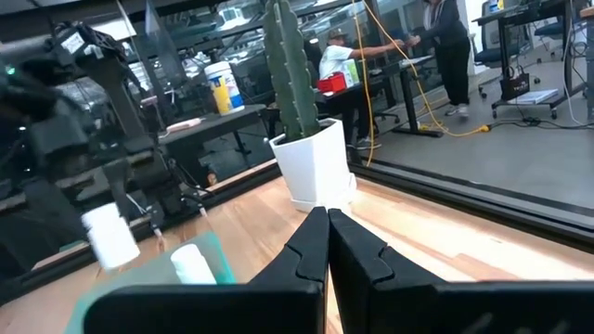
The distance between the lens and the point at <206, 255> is 44.6 centimetres.
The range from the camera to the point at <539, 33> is 325.3 centimetres.
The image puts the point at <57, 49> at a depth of 39.5 centimetres.
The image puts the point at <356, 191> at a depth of 59.2 centimetres.
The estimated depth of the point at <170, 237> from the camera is 65.7 centimetres.
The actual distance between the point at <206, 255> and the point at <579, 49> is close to 396.8 centimetres.
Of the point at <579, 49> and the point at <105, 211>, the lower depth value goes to the point at <105, 211>.
